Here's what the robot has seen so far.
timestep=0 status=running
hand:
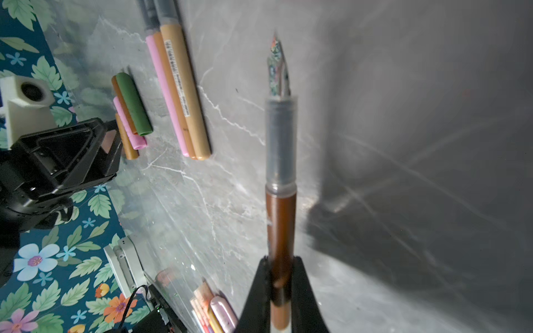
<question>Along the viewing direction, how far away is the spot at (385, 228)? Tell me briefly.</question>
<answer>I'd estimate 8 cm.</answer>
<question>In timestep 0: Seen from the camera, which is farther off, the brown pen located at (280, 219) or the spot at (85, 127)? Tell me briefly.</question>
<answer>The spot at (85, 127) is more distant.</answer>
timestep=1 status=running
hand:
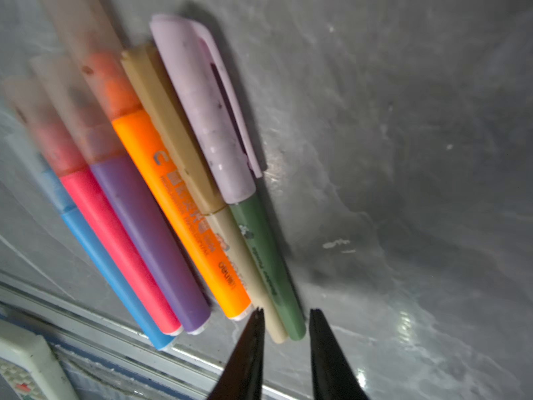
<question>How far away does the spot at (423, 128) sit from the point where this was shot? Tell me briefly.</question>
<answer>Close to 7 cm.</answer>
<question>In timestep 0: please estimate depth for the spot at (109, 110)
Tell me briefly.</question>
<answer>28 cm, roughly.</answer>
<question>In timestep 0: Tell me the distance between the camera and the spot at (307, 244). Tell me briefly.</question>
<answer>Roughly 11 cm.</answer>
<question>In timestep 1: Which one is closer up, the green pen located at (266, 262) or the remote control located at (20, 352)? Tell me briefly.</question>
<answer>The green pen is closer.</answer>
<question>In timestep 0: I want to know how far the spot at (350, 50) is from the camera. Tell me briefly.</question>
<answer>Maybe 7 cm.</answer>
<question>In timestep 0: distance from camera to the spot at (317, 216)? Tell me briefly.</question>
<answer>Somewhere near 9 cm.</answer>
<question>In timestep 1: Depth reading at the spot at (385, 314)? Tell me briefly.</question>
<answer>It's roughly 10 cm from the lens.</answer>
